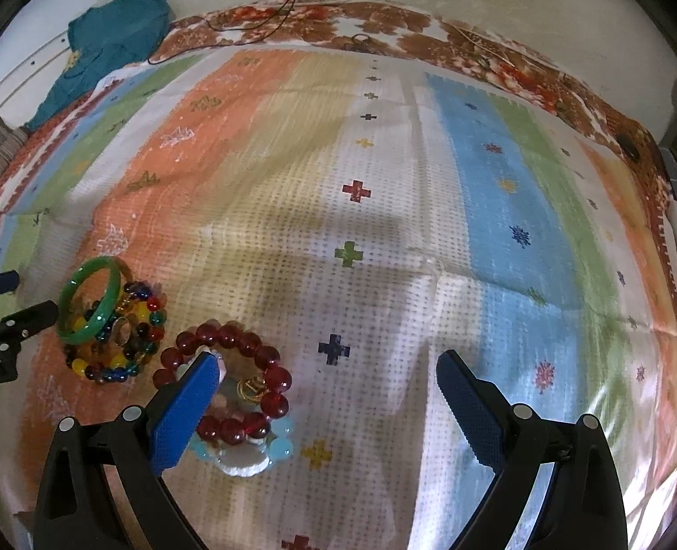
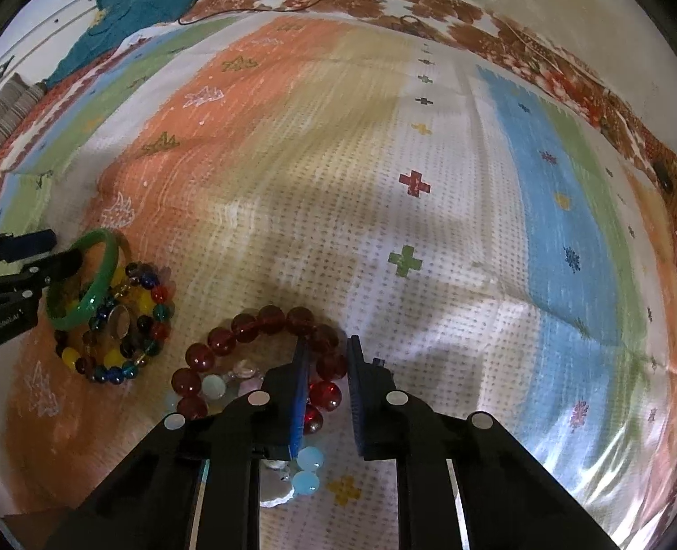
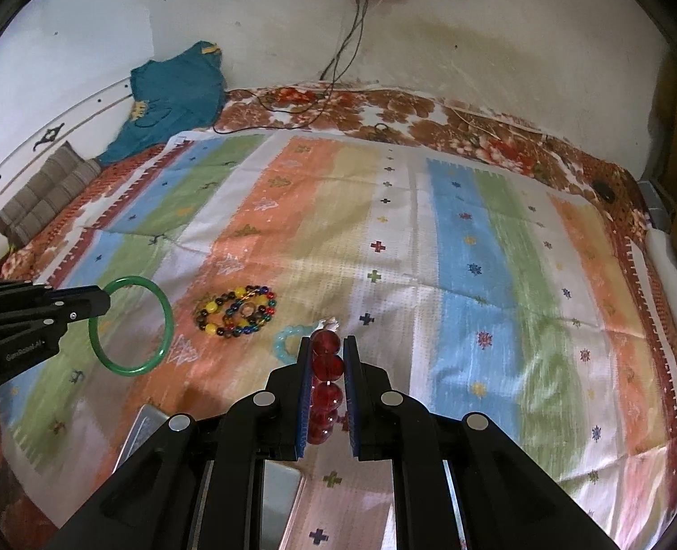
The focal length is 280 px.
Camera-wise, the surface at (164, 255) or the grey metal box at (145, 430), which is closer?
The grey metal box at (145, 430)
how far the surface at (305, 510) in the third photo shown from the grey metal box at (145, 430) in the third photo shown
14.9 cm
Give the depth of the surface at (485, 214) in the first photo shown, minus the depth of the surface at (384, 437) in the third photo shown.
13.1 cm
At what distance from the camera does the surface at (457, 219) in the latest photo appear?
42.2 cm
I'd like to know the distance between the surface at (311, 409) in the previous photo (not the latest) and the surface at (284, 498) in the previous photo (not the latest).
4.4 cm
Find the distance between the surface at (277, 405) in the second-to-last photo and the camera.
7.6 cm
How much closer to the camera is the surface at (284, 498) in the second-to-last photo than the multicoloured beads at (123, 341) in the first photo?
4.6 cm
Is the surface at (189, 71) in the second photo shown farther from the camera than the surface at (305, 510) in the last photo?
Yes
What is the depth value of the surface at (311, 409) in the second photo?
10.4 cm
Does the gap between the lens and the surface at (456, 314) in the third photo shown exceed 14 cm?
Yes
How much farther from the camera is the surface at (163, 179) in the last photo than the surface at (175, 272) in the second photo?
37.6 cm
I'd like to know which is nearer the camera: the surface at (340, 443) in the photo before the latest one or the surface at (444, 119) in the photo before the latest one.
The surface at (340, 443) in the photo before the latest one
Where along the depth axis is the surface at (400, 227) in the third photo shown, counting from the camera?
39.8 cm
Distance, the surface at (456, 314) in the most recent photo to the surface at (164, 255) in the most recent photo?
40.5 cm
